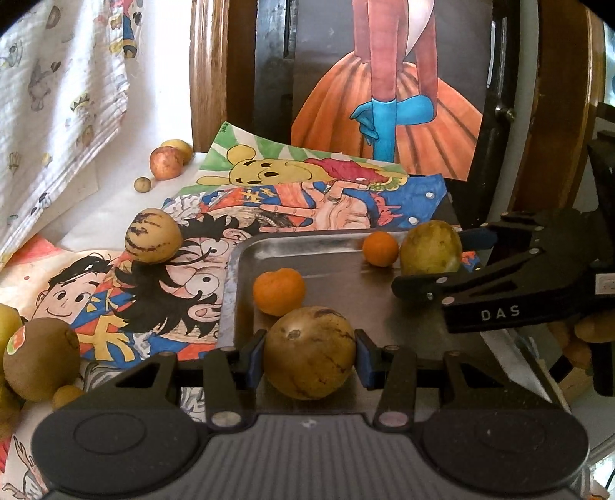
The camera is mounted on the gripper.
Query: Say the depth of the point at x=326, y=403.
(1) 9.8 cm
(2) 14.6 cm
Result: (2)
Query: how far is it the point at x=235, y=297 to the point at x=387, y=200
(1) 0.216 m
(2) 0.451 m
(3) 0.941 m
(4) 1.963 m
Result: (1)
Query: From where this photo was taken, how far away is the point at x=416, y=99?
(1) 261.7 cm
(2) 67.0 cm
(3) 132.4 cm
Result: (2)
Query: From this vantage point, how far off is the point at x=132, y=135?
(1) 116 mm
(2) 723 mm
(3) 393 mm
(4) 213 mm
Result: (3)
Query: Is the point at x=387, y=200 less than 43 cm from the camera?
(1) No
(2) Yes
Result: (2)
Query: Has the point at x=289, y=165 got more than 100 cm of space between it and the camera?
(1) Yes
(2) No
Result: (2)
